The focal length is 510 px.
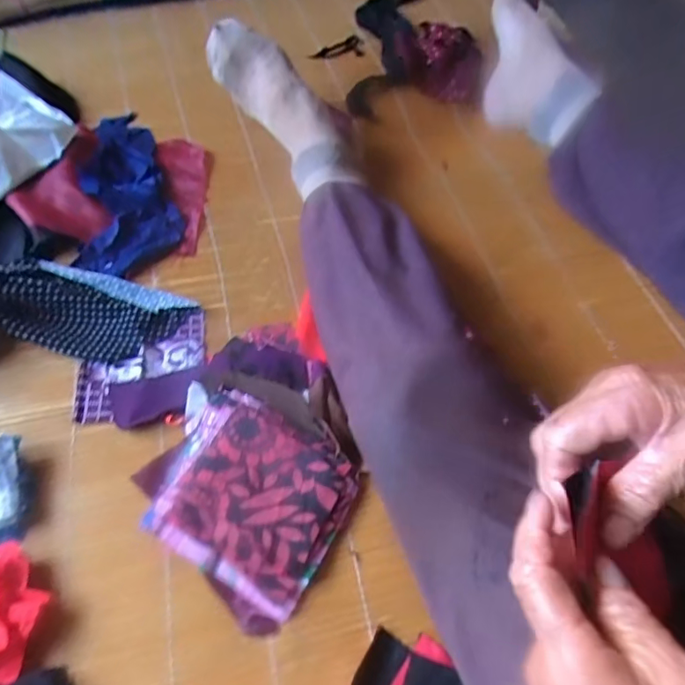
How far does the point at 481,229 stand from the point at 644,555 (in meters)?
0.34

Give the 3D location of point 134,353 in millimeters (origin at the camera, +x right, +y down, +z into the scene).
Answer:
(-175, 9, 433)

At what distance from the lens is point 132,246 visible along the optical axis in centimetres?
49.5

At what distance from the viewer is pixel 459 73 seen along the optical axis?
0.65 m

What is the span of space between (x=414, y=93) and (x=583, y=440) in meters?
0.54

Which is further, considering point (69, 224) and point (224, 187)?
point (224, 187)

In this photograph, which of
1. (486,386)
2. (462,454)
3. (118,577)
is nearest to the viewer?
(462,454)

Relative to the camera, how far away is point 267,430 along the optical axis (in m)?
0.38

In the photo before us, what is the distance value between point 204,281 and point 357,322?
191 millimetres

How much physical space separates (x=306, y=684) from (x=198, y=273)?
34.6 centimetres

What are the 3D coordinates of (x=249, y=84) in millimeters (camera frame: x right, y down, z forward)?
(-97, -271, 539)

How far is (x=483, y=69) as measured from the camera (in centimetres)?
67.6

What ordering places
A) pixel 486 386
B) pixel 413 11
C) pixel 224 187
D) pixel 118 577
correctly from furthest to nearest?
1. pixel 413 11
2. pixel 224 187
3. pixel 118 577
4. pixel 486 386

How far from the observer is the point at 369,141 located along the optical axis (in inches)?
24.80

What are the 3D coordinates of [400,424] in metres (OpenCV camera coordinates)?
(0.032, 0.045, 0.282)

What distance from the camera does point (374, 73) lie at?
2.105 feet

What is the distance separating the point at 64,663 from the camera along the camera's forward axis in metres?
0.32

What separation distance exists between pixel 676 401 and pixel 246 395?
26.7cm

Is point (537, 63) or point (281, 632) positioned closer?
point (281, 632)

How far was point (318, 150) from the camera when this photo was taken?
19.79 inches

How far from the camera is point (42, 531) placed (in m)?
0.36

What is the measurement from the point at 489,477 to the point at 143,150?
0.49 meters

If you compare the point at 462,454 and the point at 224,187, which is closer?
the point at 462,454
